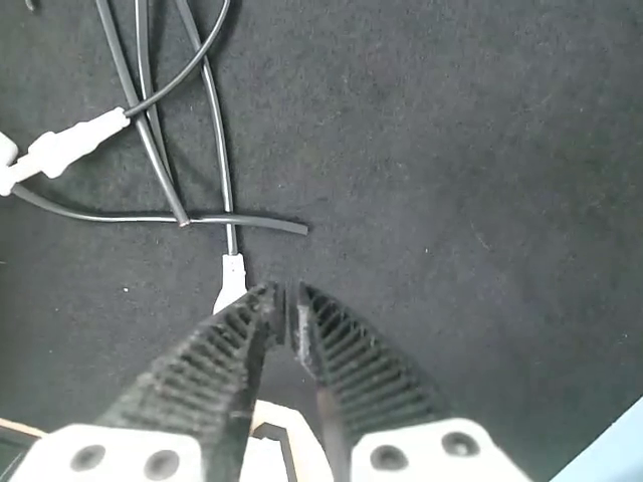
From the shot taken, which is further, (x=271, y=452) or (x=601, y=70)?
(x=271, y=452)

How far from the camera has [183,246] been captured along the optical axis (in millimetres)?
214

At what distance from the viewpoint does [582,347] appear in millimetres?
238

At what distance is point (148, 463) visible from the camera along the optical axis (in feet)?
0.238

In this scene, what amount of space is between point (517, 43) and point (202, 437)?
19.4cm

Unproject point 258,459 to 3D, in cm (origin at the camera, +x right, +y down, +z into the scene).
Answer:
(-3.0, 12.0, 24.5)

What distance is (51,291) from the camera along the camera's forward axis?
0.217m

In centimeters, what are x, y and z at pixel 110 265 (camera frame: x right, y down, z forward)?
(-9.6, 1.5, 21.5)

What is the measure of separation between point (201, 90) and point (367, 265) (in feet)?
0.357

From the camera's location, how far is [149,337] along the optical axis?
226 millimetres

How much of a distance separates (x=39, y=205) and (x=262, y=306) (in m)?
0.139

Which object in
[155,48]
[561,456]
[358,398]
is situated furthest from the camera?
[561,456]

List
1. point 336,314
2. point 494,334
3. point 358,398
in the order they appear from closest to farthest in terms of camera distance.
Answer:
point 358,398
point 336,314
point 494,334

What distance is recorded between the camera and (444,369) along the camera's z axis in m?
0.238

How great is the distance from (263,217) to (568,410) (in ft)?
0.639

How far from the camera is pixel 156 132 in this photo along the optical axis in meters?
0.197

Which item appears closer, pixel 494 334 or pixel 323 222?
pixel 323 222

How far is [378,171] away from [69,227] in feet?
0.469

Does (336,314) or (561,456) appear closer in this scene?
(336,314)

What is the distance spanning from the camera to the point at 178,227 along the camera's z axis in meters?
0.211

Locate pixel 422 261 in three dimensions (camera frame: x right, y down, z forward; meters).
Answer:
(0.052, 0.013, 0.221)

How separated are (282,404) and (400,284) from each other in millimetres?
90

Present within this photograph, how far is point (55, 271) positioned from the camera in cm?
21.5
